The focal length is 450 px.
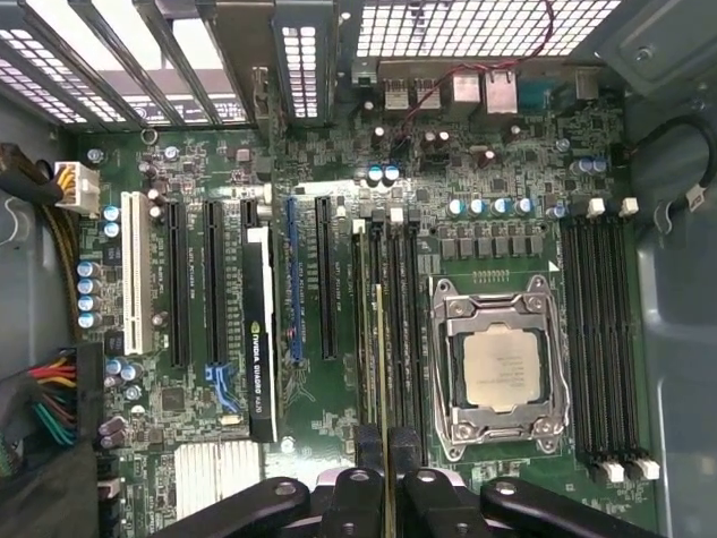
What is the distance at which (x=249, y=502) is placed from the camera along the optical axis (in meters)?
0.097

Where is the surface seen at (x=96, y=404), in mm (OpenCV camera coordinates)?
(-136, 70, 229)

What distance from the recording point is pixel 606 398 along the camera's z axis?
10.18 inches

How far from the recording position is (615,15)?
0.647 ft

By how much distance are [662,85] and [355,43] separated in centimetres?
14.7

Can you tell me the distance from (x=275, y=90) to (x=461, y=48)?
0.311 ft

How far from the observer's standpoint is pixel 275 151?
190 millimetres

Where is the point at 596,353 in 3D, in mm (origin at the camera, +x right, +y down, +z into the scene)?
(138, 49, 258)

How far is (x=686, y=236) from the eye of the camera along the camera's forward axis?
0.771 ft

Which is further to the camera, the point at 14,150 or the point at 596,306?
the point at 596,306

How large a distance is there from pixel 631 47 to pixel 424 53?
9.6 cm

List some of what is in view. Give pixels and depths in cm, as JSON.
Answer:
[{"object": "CPU socket", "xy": [502, 370], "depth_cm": 24.9}]

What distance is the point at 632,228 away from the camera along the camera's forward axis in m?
0.267

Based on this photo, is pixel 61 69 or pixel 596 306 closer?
pixel 61 69

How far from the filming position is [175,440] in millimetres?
241

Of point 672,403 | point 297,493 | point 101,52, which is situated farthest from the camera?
point 672,403

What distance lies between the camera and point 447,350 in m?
0.250

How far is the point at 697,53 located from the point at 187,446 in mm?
302
